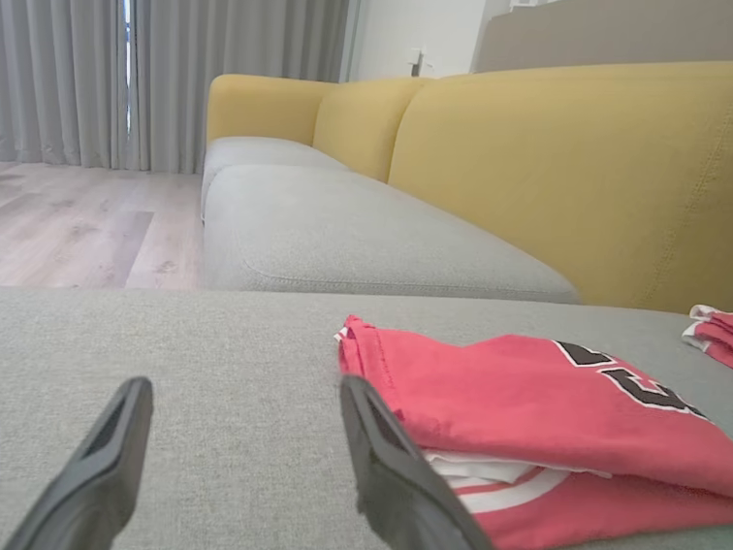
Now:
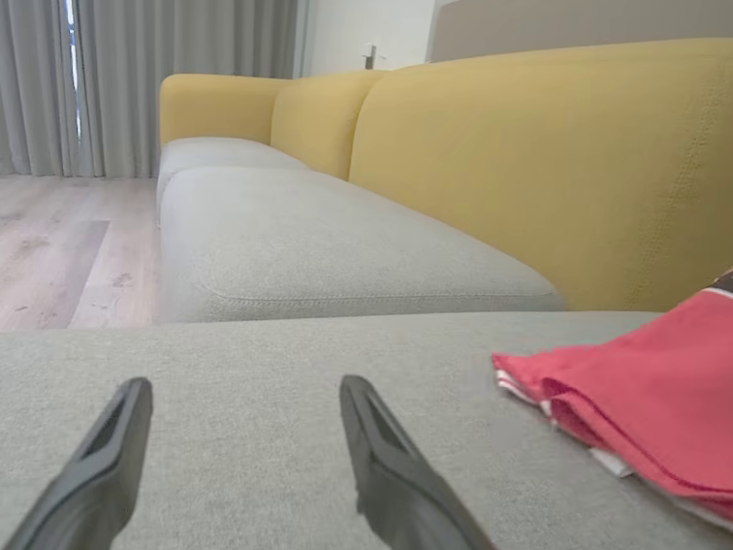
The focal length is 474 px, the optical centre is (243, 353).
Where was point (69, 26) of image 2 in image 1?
[126, 25]
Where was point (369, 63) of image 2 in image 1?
[416, 70]
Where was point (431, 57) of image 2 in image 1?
[476, 67]
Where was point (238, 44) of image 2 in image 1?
[287, 47]
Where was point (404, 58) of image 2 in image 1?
[449, 67]
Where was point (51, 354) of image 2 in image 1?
[130, 301]
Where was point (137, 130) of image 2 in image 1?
[184, 127]
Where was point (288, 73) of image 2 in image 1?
[335, 77]
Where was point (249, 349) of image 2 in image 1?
[290, 308]
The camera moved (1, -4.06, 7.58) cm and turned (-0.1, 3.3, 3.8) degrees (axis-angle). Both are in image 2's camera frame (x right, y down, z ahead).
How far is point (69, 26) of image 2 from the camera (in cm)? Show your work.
In image 1: (126, 25)
Lens distortion: too large to triangulate
Depth ~ 296.8 cm
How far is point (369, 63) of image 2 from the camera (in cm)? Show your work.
In image 1: (416, 70)
Lens distortion: small
Corrected for the turn = (416, 70) rotated by (0.1, -3.3, -3.8) degrees = (367, 64)
Disparity in x = 367 - 369 = -2 px, too small to triangulate
Depth ~ 208.0 cm
